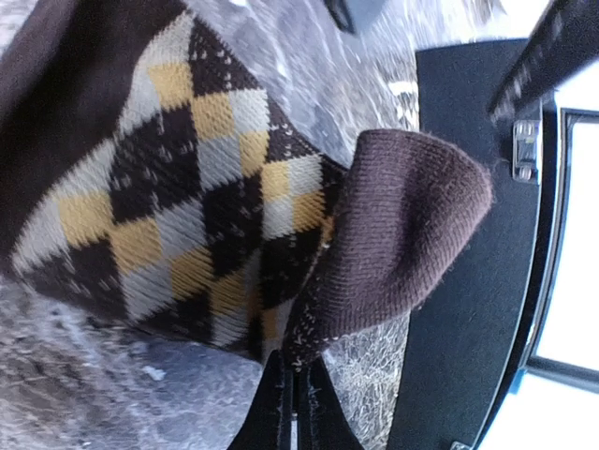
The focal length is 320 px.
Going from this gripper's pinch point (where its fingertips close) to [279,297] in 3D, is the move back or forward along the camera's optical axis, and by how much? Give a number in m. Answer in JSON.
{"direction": "forward", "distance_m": 0.019}

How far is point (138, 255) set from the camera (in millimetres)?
84

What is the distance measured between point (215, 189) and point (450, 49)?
0.16 metres

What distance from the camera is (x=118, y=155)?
0.249ft

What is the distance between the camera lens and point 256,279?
10.7cm

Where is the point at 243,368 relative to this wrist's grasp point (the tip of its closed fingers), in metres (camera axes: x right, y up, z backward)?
(-0.019, -0.006, -0.025)

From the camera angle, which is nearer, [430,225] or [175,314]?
[430,225]

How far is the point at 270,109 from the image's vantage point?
103 millimetres

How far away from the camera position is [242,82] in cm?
9.4

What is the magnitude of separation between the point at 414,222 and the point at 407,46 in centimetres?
14.7

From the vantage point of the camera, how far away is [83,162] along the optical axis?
7.1 centimetres

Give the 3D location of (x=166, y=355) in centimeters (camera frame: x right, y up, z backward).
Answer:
(-4.2, -4.4, -9.6)

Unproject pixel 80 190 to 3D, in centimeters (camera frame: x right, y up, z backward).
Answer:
(-5.5, 0.9, -7.2)

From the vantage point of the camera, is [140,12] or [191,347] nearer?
[140,12]

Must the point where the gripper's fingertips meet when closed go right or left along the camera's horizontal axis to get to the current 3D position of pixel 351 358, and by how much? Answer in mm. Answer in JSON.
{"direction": "right", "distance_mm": 34}

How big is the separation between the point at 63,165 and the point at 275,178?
0.215ft

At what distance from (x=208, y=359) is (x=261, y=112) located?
89mm

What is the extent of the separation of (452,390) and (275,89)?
21.8cm

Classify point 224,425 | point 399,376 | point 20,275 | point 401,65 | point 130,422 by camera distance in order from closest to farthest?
point 20,275 → point 130,422 → point 224,425 → point 401,65 → point 399,376

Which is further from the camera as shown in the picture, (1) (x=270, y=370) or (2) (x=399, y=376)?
(2) (x=399, y=376)

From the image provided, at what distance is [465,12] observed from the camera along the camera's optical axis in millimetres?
231

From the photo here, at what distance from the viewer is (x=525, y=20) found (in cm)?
33.6

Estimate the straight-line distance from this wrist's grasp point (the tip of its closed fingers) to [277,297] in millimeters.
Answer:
32

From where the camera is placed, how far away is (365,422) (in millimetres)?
198

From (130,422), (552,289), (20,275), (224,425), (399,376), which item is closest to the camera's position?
(20,275)

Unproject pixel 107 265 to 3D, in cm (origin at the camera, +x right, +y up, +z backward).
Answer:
(-5.1, -1.2, -7.9)

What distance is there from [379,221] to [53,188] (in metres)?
0.08
